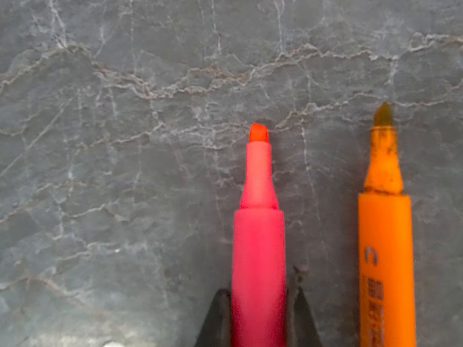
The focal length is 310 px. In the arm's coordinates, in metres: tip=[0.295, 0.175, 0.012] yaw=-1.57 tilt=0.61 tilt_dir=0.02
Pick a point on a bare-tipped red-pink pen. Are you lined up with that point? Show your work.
Bare-tipped red-pink pen: at (258, 239)
Going straight down, the gripper lands at: (254, 311)
Offset right in the picture ≈ 0.001 m
Offset up in the picture ≈ 0.023 m
Picture right, in the arm's axes = (cos(yaw), sin(yaw)) = (cos(-1.57), sin(-1.57)) = (0.001, -1.000)
Picture up, in the arm's axes = (-sin(yaw), cos(yaw)) = (1.000, 0.001)
Move = offset right × picture right + offset up × picture up = 0.001 × (0.001, -1.000) + 0.023 × (1.000, 0.001) = (0.023, -0.001) m
Target = tip + move = (0.295, 0.175) + (0.023, -0.001) = (0.318, 0.174) m
Distance to move = √(0.023² + (-0.001)²) = 0.023 m
Lined up (within 0.02 m)? 0.023 ≥ 0.02, so no
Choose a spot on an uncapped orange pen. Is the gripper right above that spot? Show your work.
Uncapped orange pen: at (386, 272)
Going straight down, the gripper lands at: (254, 311)
Offset right in the picture ≈ 0.037 m
Offset up in the picture ≈ 0.014 m
Picture right, in the arm's axes = (cos(yaw), sin(yaw)) = (cos(-1.57), sin(-1.57)) = (0.001, -1.000)
Picture up, in the arm's axes = (-sin(yaw), cos(yaw)) = (1.000, 0.001)
Move = offset right × picture right + offset up × picture up = 0.037 × (0.001, -1.000) + 0.014 × (1.000, 0.001) = (0.014, -0.037) m
Target = tip + move = (0.295, 0.175) + (0.014, -0.037) = (0.309, 0.138) m
Distance to move = √(0.014² + (-0.037)²) = 0.040 m
Lined up (within 0.02 m)? 0.040 ≥ 0.02, so no
